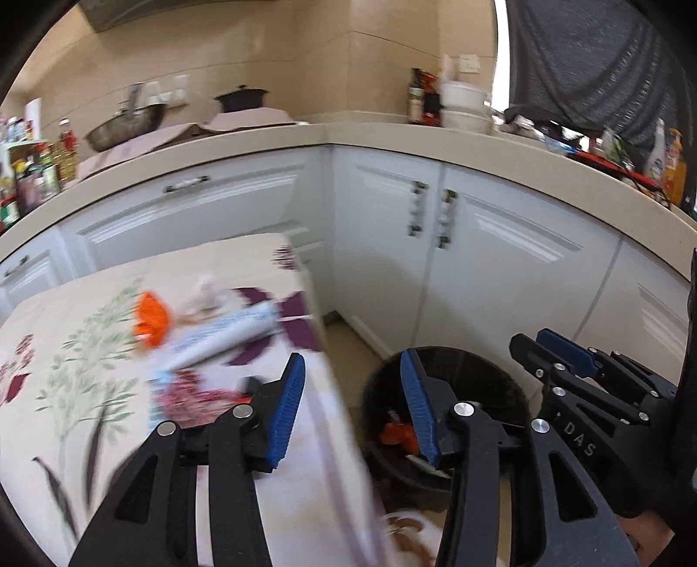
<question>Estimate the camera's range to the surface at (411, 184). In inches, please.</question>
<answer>20.7 inches.</answer>
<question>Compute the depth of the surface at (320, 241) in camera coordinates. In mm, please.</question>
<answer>871 millimetres.</answer>
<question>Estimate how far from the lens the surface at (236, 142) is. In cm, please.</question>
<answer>53.9 centimetres.</answer>
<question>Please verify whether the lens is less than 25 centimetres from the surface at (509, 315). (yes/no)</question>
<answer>No.</answer>
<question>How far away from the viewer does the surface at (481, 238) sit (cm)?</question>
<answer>43.7 centimetres.</answer>
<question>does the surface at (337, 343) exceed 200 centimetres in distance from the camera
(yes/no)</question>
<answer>No.</answer>
